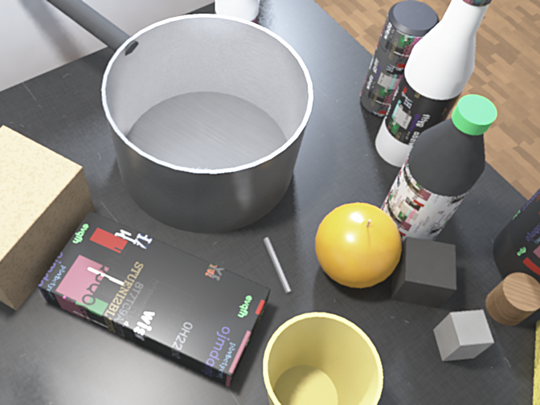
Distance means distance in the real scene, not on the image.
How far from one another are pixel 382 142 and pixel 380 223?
0.152 m

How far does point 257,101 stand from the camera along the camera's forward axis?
0.695 meters

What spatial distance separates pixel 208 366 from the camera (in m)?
0.502

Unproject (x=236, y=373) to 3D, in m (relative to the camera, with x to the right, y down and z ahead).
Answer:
(-0.030, 0.155, 0.538)

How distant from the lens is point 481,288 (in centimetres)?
60.9

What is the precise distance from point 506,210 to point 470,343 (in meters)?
0.196

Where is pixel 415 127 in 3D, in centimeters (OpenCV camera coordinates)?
(14.9, -7.8, 62.1)

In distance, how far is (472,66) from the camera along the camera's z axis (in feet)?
1.861

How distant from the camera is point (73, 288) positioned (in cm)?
52.4

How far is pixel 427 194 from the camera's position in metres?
0.525

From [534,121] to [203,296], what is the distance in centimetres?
143.5

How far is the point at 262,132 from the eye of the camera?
0.681 m

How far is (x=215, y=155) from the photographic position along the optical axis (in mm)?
657

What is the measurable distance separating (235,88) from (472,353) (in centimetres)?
38.1

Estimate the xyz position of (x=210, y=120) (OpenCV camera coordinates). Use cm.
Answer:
(-6.9, -9.5, 68.3)

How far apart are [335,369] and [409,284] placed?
0.106 metres

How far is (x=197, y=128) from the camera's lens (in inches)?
26.56

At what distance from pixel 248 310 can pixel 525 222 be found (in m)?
0.273
